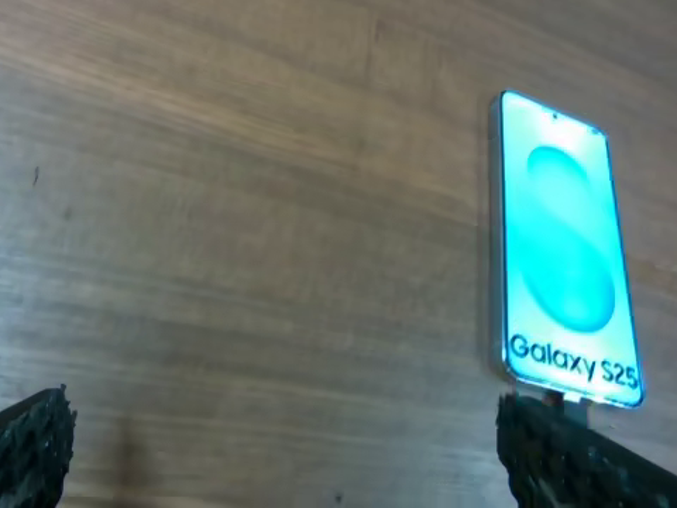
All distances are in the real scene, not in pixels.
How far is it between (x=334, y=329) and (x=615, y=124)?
0.228 metres

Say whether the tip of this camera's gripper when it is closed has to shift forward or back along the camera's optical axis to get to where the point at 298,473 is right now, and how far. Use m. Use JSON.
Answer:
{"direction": "forward", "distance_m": 0.042}

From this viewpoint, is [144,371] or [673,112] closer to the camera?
[144,371]

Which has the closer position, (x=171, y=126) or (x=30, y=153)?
(x=30, y=153)

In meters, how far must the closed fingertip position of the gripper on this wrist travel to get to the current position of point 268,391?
0.050

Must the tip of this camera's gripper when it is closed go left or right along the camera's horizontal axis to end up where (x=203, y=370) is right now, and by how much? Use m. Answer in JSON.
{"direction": "left", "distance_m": 0.031}

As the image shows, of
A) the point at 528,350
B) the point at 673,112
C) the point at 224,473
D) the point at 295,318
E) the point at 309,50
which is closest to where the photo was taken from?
the point at 224,473

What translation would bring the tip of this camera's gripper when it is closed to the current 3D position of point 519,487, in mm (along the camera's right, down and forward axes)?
(47, 14, 3)

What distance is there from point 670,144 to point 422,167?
19.2 centimetres

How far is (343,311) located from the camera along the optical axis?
0.163 m

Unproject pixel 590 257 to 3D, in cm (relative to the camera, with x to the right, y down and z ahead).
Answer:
(11.1, 0.2, 21.3)

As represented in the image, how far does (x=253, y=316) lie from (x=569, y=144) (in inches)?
7.36

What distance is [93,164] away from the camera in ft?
0.474

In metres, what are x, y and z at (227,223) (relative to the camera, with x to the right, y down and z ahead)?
(-0.039, -0.011, 0.157)

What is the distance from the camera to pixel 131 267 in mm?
138

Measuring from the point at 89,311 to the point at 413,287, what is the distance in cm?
11.4

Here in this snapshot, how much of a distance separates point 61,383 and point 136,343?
22mm

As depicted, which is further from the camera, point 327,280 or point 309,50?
point 309,50

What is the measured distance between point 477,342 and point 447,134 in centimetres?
9.7

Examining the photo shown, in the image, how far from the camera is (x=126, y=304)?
0.437 feet

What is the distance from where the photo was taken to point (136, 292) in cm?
13.6

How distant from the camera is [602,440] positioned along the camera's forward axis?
77 millimetres

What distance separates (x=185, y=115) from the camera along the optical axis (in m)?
0.166

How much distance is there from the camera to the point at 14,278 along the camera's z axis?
12.3 centimetres

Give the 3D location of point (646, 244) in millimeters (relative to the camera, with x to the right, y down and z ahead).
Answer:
(158, -5, 250)

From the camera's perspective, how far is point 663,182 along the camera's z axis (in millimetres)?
279

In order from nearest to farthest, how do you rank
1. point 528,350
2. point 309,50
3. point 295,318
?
point 295,318 → point 528,350 → point 309,50
